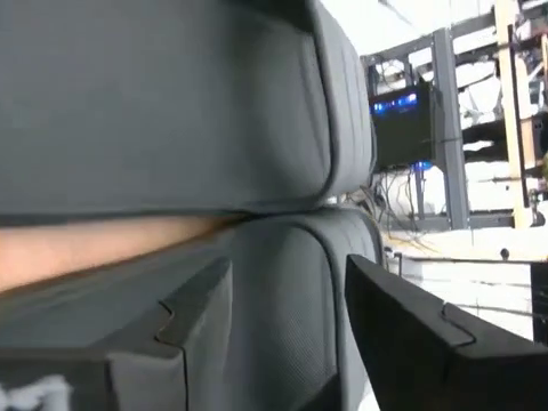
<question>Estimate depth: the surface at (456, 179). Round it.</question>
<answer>225 centimeters</answer>
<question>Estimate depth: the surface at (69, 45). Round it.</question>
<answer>11 centimeters</answer>
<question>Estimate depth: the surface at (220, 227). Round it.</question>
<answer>15 centimeters</answer>
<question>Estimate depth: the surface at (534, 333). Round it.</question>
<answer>226 centimeters</answer>
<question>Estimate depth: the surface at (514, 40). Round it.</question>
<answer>216 centimeters</answer>
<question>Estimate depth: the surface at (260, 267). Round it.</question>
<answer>14 centimeters</answer>
